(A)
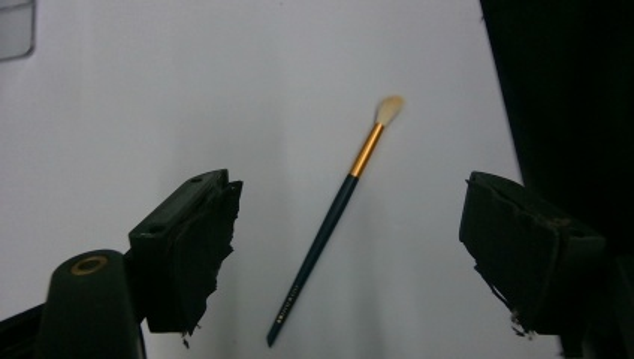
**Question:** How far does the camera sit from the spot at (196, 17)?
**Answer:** It's about 23.0 centimetres away.

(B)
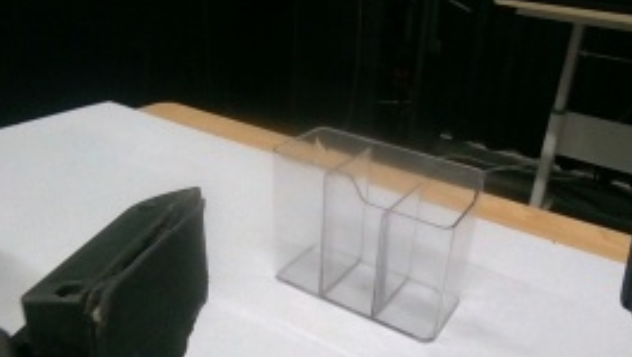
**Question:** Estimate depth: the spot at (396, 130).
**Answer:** That's 195.6 centimetres.

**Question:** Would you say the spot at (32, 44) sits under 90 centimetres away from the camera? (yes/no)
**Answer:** No

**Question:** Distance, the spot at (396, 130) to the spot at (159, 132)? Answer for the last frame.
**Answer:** Around 140.8 centimetres, point to point.

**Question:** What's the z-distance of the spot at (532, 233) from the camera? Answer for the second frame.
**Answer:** 49.1 centimetres, roughly.

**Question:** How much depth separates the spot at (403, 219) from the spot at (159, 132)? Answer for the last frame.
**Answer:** The spot at (159, 132) sits 34.0 centimetres further back.

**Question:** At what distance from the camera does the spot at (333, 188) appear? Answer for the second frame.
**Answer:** The depth is 32.4 centimetres.

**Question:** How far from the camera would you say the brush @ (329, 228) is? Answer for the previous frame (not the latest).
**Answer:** The brush @ (329, 228) sits about 19.2 centimetres away.

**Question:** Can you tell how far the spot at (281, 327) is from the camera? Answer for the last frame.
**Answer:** Roughly 33.9 centimetres from the viewpoint.

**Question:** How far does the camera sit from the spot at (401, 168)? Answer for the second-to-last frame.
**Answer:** Approximately 19.6 centimetres.

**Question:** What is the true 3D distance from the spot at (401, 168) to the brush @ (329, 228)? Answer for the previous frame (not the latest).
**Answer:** Looks like 5.6 centimetres.

